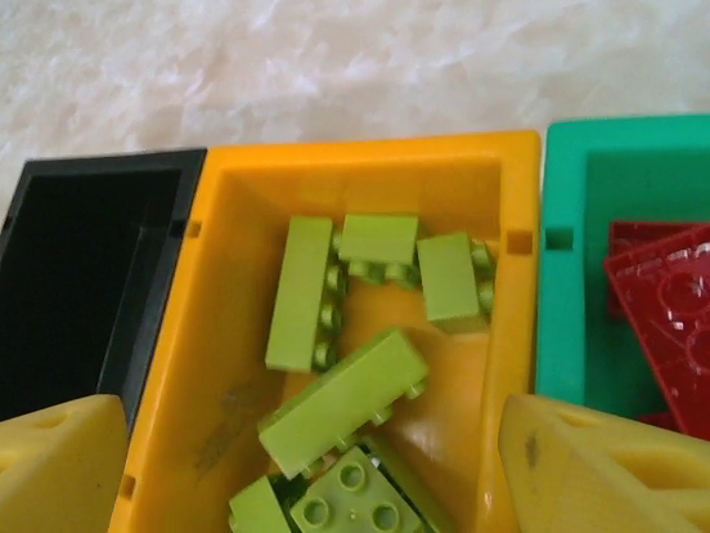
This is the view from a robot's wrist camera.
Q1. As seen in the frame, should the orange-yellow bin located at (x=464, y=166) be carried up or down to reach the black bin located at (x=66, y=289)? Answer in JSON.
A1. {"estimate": "down"}

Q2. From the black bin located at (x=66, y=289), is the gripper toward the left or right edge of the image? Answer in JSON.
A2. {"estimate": "right"}

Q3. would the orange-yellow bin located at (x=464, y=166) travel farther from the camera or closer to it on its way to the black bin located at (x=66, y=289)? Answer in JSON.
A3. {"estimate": "farther"}

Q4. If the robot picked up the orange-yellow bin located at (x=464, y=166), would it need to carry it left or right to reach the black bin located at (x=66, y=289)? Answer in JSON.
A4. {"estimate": "left"}

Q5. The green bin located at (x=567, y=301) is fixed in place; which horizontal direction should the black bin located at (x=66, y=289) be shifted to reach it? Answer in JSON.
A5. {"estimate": "right"}

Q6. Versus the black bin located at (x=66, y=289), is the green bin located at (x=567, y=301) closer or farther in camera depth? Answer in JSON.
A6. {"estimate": "closer"}

